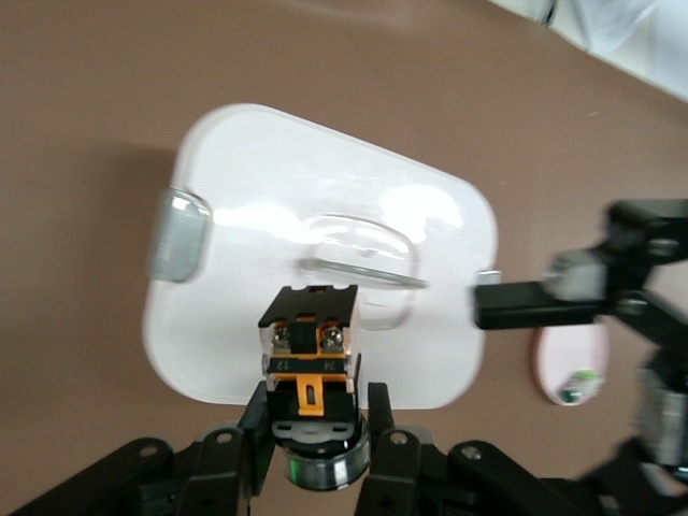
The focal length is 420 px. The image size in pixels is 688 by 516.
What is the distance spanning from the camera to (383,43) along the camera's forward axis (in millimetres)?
557

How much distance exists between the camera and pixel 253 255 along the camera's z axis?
32.3 centimetres

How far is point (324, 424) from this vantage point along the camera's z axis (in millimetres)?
135

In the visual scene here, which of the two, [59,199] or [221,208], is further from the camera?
[59,199]

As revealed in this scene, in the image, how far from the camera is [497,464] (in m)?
0.104

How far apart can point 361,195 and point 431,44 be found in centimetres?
35.6

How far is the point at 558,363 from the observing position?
721 mm

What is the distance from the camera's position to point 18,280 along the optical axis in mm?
377

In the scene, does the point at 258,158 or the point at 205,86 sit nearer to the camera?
the point at 258,158

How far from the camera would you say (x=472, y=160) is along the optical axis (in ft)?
2.086

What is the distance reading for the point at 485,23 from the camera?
0.644 meters

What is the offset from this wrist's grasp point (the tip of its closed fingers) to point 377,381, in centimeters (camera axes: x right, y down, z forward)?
(3.8, 4.7, 21.9)

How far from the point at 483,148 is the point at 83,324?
0.578 m

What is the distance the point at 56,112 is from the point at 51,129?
0.057ft

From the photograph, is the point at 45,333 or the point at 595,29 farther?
the point at 595,29

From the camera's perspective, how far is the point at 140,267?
0.424 meters

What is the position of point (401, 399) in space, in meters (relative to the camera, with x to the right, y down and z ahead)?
(0.052, 0.131, 0.398)

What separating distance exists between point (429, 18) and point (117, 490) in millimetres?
663

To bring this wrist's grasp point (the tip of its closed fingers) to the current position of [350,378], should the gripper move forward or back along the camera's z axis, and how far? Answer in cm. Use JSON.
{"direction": "back", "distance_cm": 3.2}

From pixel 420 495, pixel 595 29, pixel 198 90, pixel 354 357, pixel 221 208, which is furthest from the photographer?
pixel 595 29

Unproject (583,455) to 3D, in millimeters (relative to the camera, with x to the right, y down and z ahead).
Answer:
(444, 362, 777)

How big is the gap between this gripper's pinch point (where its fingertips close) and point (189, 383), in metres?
0.175

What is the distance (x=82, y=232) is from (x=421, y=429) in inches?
15.57

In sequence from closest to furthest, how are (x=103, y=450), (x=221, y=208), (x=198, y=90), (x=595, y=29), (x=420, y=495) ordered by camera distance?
1. (x=420, y=495)
2. (x=221, y=208)
3. (x=103, y=450)
4. (x=198, y=90)
5. (x=595, y=29)

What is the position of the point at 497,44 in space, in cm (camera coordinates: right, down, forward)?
(23.8, -34.7, 65.7)

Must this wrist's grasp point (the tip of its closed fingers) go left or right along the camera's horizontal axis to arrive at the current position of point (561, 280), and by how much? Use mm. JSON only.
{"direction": "right", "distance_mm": 138}

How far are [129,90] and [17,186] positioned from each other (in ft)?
0.453
